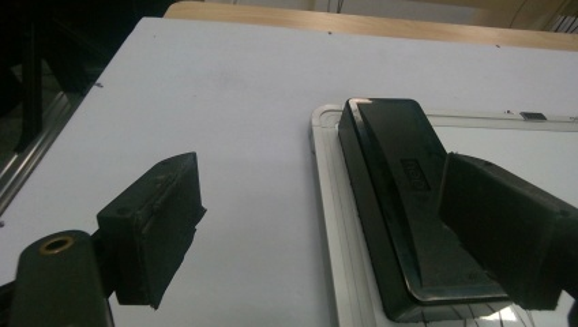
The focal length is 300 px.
> What's the distance from my viewpoint to the eraser at (401, 198) in cm?
14.1 cm
> Estimate how far from the lens pixel (216, 78) is. [cm]
25.3 cm
> Please report the distance between the lens and pixel (341, 207). [cm]
16.8 cm
> Is it pixel (432, 243) or pixel (455, 117) that's closer to the camera?
pixel (432, 243)
> Quick sanity check: pixel (359, 90) more than 40 cm out from the camera?
no
